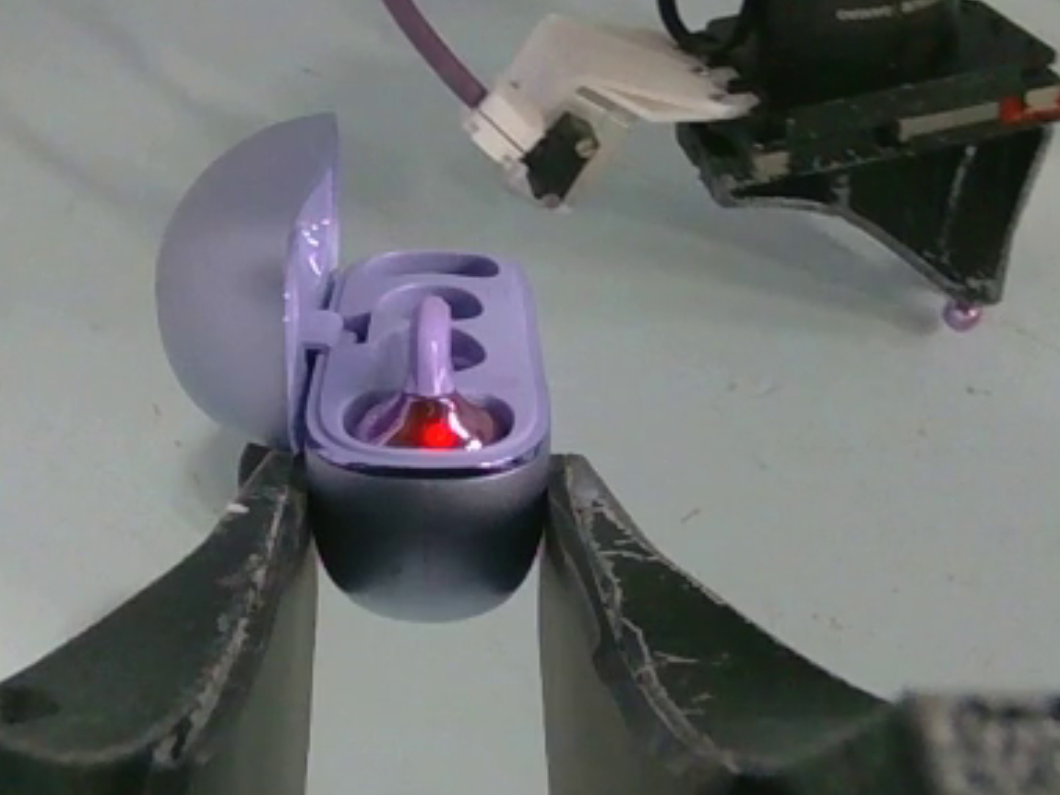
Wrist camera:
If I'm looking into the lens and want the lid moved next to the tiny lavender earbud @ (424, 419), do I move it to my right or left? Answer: left
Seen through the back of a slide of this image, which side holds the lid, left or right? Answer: right
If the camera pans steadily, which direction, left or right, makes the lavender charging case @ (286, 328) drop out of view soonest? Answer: right
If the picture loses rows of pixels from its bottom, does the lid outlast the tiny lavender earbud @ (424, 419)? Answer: yes
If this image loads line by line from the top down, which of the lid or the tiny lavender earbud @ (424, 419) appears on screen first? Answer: the lid
